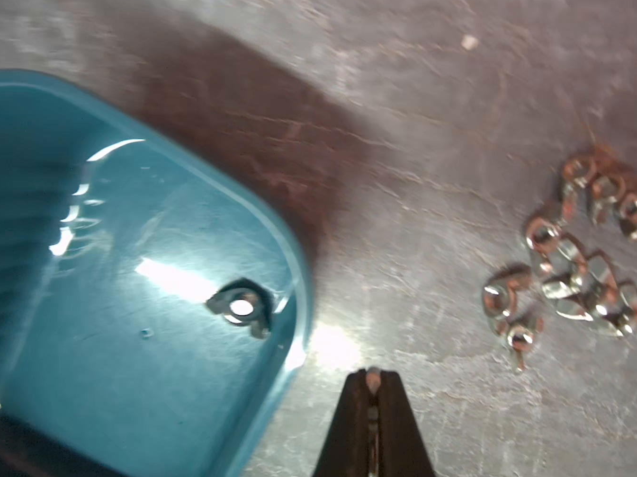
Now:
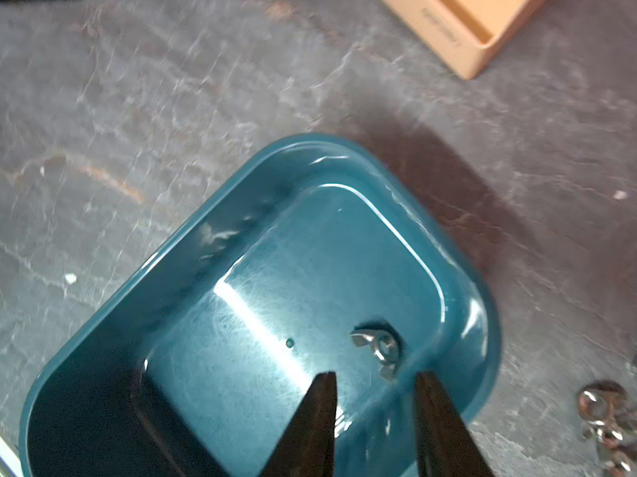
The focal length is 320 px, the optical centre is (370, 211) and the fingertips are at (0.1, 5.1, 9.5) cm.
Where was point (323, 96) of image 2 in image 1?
[74, 28]
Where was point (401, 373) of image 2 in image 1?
[274, 323]
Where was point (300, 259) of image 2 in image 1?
[119, 244]
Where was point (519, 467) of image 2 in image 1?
[427, 375]
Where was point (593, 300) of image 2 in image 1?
[464, 178]
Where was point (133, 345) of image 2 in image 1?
out of view
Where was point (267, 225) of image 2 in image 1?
[62, 216]
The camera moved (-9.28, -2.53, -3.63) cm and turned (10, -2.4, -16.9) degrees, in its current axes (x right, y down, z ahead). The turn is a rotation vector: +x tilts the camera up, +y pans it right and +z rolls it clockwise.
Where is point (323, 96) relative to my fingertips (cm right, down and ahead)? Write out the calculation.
Match in image 1: (74, 28)
Lens distortion: small
With the camera's turn undone = (74, 28) rotated by (-10, 2.4, 16.9) degrees = (173, 35)
Shift in x = 173 − 323 = -150 px
Pixels from centre = 173 − 370 = -197 px
Depth = (focal length × move right − pixels from centre × move ahead) ÷ shift = (320 × (-9.28) − (-197) × (-3.63)) ÷ (-150) = (-2969.6 − 715.11) ÷ (-150) = -3684.71 ÷ (-150) = 24.6 cm
Right of the camera ≈ -3.6 cm
Down from the camera ≈ -8.3 cm
Offset = (right, down, depth) − fingertips = (-3.6, -8.3, 24.6) − (0.1, 5.1, 9.5) = (-3.7, -13.4, 15.1) cm
Between the fingers? no
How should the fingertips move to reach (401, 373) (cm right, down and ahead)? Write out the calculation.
Match in image 1: (274, 323)
Lens distortion: small
With the camera's turn undone = (274, 323) rotated by (-10, 2.4, 16.9) degrees = (244, 353)
Shift in x = 244 − 401 = -157 px
Pixels from centre = 244 − 370 = -126 px
Depth = (focal length × move right − pixels from centre × move ahead) ÷ shift = (320 × (-9.28) − (-126) × (-3.63)) ÷ (-157) = (-2969.6 − 457.38) ÷ (-157) = -3426.98 ÷ (-157) = 21.8 cm
Right of the camera ≈ 2.1 cm
Down from the camera ≈ 10.3 cm
Offset = (right, down, depth) − fingertips = (2.1, 10.3, 21.8) − (0.1, 5.1, 9.5) = (2.0, 5.2, 12.3) cm
Between the fingers? no
